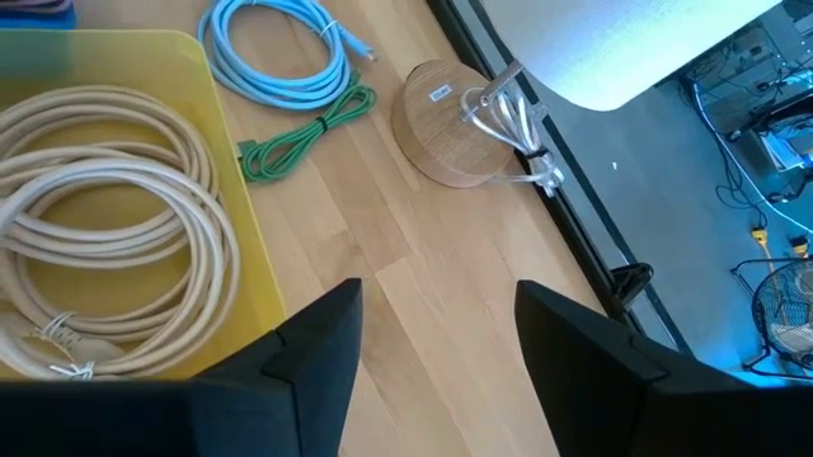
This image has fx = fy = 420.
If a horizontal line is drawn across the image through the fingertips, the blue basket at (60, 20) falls above it.
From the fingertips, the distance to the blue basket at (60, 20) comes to 33.5 centimeters.
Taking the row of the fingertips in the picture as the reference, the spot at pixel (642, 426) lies below it.
